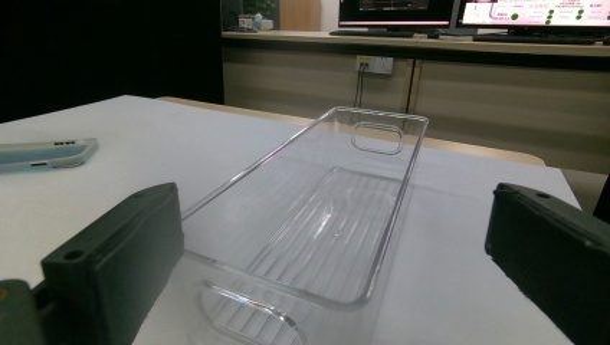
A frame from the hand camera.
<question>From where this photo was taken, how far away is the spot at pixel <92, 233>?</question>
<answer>6.2 cm</answer>
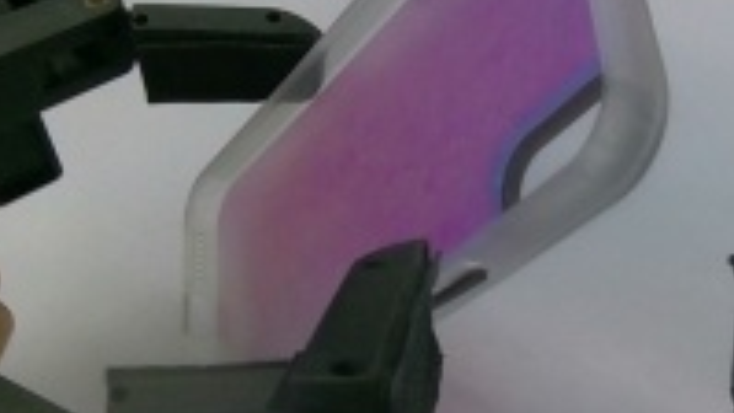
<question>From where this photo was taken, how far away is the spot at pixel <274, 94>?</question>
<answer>19.5 cm</answer>
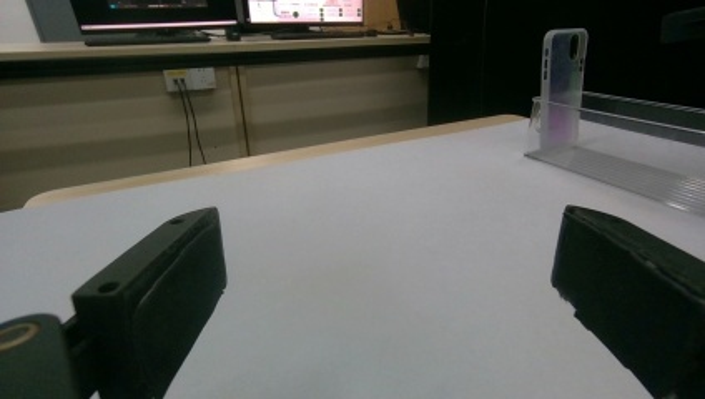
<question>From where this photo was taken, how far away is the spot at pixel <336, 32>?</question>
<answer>167.3 cm</answer>
